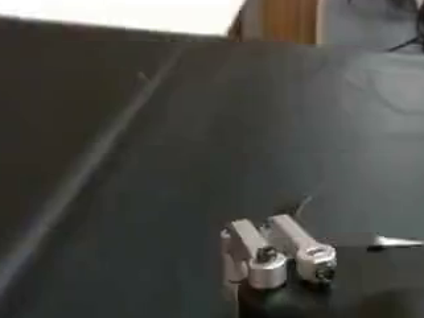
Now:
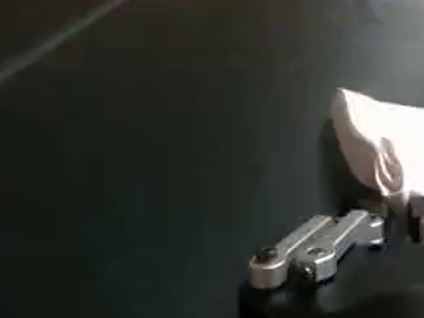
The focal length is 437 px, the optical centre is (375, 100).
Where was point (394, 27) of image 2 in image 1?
[411, 115]
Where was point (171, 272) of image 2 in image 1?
out of view
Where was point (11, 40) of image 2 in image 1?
[8, 211]
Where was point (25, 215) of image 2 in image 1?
out of view
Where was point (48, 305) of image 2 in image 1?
out of view
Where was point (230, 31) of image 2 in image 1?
[242, 153]
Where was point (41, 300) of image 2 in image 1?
out of view
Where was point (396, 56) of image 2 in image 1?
[420, 158]
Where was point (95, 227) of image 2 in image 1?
out of view
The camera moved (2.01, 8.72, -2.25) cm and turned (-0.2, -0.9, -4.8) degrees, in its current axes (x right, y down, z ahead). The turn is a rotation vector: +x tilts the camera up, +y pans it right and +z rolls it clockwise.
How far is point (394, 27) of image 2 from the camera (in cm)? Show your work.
In image 1: (411, 115)
Lens distortion: small
Without the rotation = (411, 115) rotated by (0.2, 0.9, 4.8) degrees = (417, 117)
Disparity in y = 117 − 27 = 90 px
Pixels from centre = 117 − 100 = 17 px
Depth = (focal length × move down − pixels from centre × move ahead) ÷ disparity = (437 × 8.72 − 17 × (-2.25)) ÷ 90 = (3810.64 − (-38.25)) ÷ 90 = 3848.89 ÷ 90 = 42.8 cm
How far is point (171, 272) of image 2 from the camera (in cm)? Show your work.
In image 1: out of view, so can't triangulate
Estimated depth ≈ 17.5 cm
